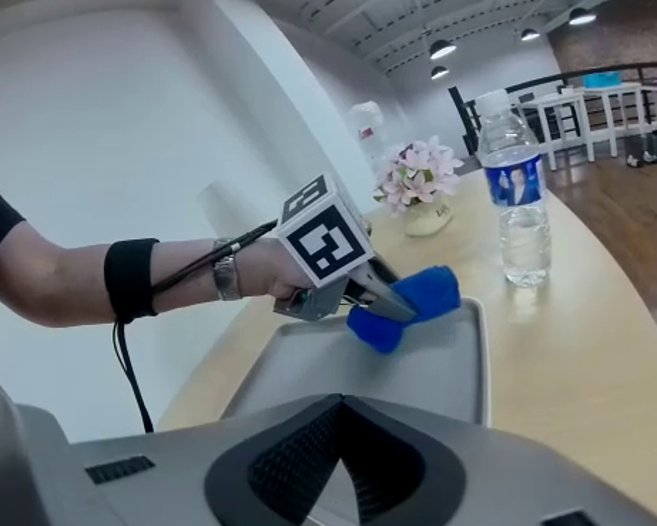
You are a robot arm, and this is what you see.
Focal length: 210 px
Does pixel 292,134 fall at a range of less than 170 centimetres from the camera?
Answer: Yes
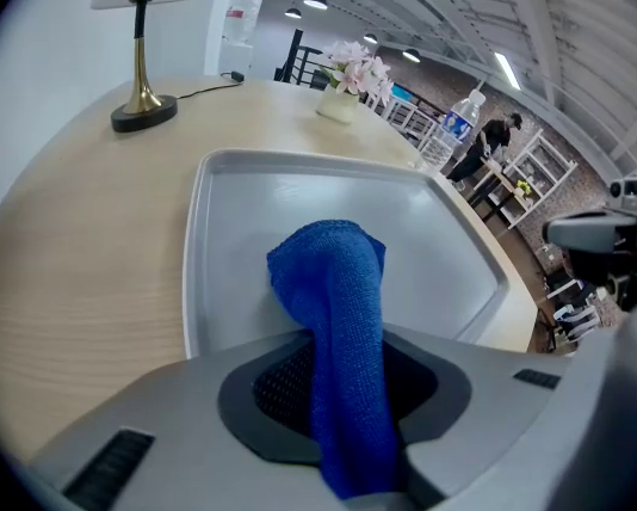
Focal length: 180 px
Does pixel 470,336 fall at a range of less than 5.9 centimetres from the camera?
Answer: No
